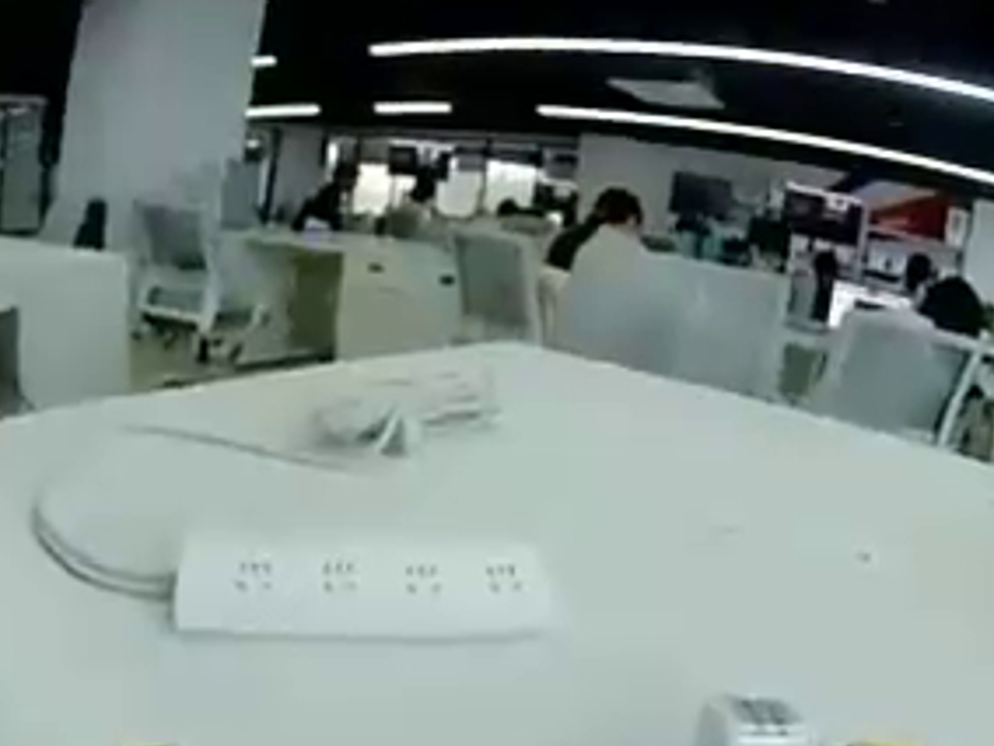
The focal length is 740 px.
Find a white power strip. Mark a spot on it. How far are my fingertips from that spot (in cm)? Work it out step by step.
Where the fingertips would meet: at (574, 745), depth ≈ 12.8 cm
White power strip: at (246, 586), depth ≈ 35.6 cm
Forward = object depth - fingertip depth = 35.6 - 12.8 = 22.8 cm
Right of the fingertips ≈ -14.7 cm
Down from the fingertips ≈ 1.7 cm
Distance = √(forward² + right² + down²) = √(22.8² + (-14.7)² + 1.7²) = 27.2 cm
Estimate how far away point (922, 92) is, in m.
4.092
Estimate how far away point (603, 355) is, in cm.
146.3
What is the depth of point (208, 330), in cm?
302.6
